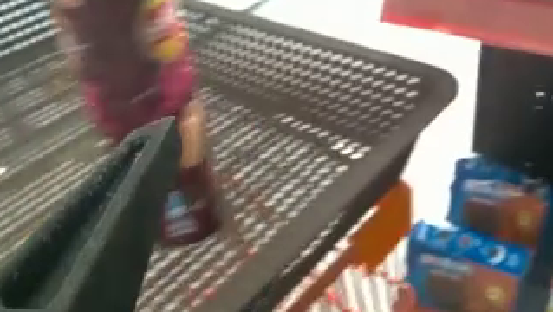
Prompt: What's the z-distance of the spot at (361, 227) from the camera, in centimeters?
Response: About 36.3 cm

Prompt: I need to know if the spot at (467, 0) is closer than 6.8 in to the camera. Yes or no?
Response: No

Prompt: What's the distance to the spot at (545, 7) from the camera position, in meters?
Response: About 0.354 m

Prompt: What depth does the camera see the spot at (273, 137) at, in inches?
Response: About 17.5 in

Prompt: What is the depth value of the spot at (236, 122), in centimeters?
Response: About 46.6 cm

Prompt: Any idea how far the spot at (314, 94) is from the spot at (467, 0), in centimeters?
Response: About 13.1 cm

